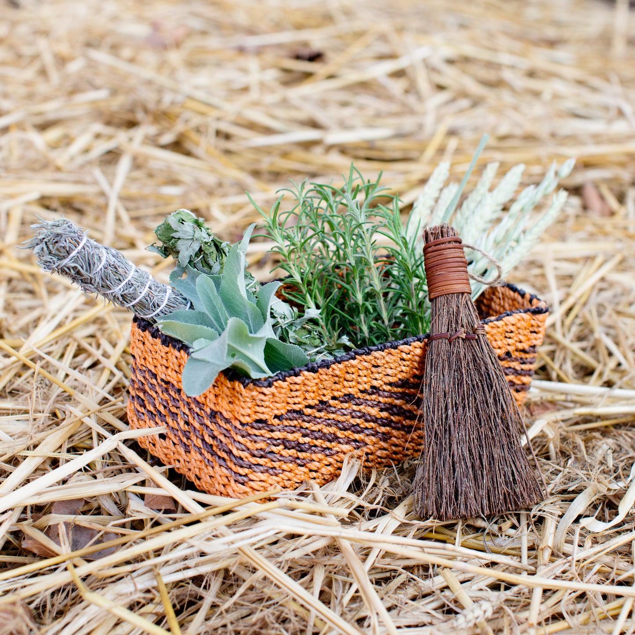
From the camera's point of view, is the surface at column 624, row 422 or the woven storage basket at column 308, row 406 farther away?
=> The surface at column 624, row 422
From the camera's point of view, is the surface at column 323, row 266 or the white sage smudge stick farther away?
=> The surface at column 323, row 266
What distance separates the surface at column 373, row 383 from the camera, in centimetres?
=> 67.0 cm
So how far away from us is the surface at column 443, row 275 in this picture, in centimetres?
=> 68.2 cm
If you measured straight from the woven storage basket at column 308, row 406 to the white sage smudge stick at column 102, row 270 with a ruler, what would you get, in centimetres?
=> 17.6 cm
